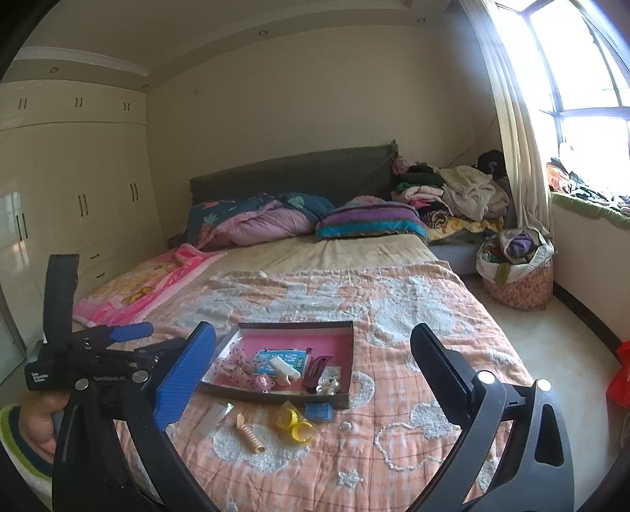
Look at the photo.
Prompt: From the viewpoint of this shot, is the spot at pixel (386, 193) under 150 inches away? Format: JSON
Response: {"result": true}

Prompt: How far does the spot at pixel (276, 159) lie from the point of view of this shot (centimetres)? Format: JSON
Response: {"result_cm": 227.5}

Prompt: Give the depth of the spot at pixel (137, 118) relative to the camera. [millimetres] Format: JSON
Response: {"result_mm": 2103}

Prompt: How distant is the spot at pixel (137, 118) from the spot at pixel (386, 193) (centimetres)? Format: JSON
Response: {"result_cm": 318.2}

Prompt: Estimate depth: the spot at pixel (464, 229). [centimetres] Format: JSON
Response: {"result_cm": 149.0}

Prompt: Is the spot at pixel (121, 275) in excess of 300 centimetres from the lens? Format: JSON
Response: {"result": false}

